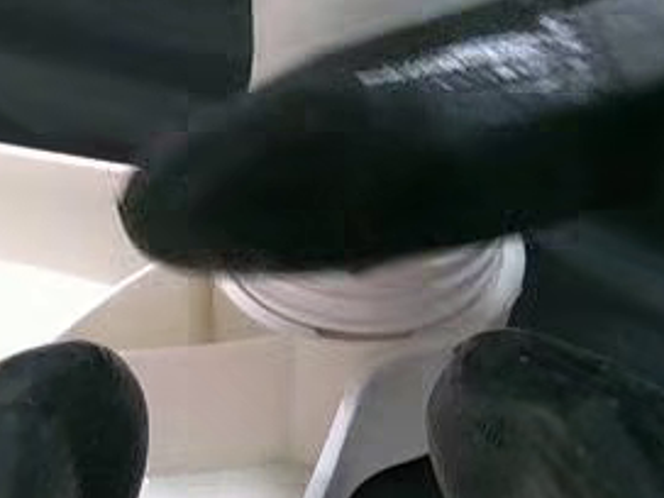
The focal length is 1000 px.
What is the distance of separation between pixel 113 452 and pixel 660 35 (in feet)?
0.246

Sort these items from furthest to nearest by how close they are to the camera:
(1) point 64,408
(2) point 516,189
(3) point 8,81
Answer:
(3) point 8,81 → (2) point 516,189 → (1) point 64,408

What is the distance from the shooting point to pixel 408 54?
11.1cm

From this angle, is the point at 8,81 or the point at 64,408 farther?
the point at 8,81

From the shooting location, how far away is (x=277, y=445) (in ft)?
0.602

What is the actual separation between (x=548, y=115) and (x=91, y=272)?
13.6 cm

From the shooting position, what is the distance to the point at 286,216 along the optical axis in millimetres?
112

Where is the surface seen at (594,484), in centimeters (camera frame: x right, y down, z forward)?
(1.8, 1.6, 7.0)

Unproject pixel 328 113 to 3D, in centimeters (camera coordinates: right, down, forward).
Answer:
(-0.1, -1.4, 10.7)

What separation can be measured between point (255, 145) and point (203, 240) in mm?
15

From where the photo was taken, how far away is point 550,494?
75mm

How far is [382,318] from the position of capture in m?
0.158

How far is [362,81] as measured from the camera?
0.110 m

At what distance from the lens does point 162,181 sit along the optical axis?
11.9cm

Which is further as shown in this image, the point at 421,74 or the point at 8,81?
the point at 8,81

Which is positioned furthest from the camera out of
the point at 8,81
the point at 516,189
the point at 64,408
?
the point at 8,81

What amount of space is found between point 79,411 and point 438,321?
9.0 centimetres

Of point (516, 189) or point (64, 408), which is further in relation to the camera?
point (516, 189)

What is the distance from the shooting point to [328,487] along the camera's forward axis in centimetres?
15.7

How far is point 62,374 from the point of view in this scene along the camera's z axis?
0.277 ft

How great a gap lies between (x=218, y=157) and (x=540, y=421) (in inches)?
2.05

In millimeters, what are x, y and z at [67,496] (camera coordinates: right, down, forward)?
(-20, 19, 73)

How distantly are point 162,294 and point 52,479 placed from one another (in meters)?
0.110
